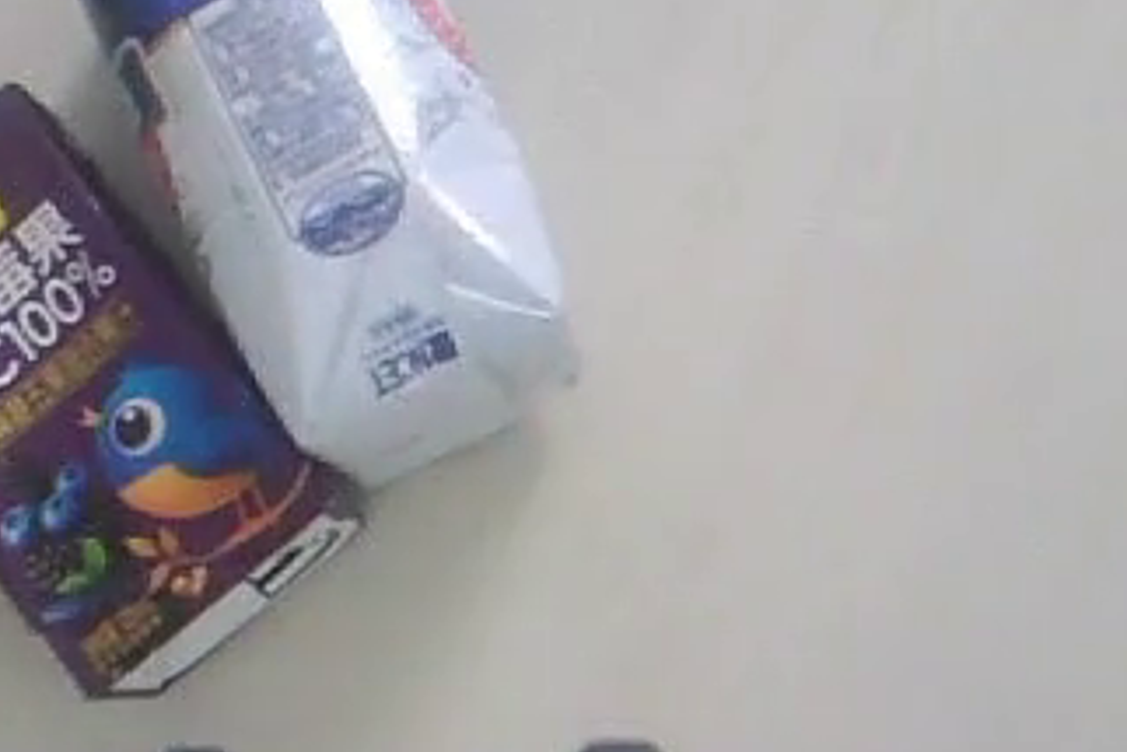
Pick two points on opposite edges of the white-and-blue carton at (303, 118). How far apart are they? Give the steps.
True size: about 4.6 cm
Edge pixels: (174, 179), (462, 44)
Apparent size = sqrt((462 - 174)^2 + (179 - 44)^2) = 318 px
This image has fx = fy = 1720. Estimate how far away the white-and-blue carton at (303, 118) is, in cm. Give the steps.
Depth = focal length * true size / apparent size = 1720 * 4.6 / 318 = 24.9 cm
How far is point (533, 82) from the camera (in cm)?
29.4
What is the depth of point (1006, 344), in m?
0.277
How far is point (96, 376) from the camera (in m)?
0.260
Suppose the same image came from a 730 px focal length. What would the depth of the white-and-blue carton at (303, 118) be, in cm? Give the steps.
Depth = focal length * true size / apparent size = 730 * 4.6 / 318 = 10.6 cm
